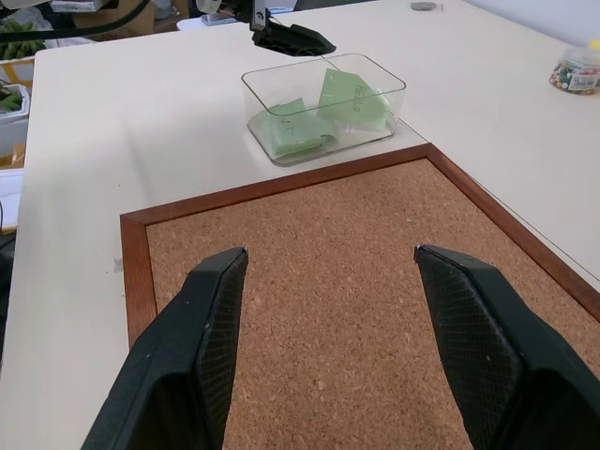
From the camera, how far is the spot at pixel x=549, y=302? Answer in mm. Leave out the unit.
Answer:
233
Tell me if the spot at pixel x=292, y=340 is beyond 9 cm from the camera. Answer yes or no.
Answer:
Yes.
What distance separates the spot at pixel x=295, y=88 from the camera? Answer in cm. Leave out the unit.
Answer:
41.3
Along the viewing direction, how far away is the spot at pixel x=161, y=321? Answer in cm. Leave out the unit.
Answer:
6.5
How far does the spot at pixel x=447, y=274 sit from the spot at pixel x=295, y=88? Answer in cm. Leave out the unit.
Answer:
37.1
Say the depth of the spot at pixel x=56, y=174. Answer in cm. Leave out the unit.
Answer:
33.9
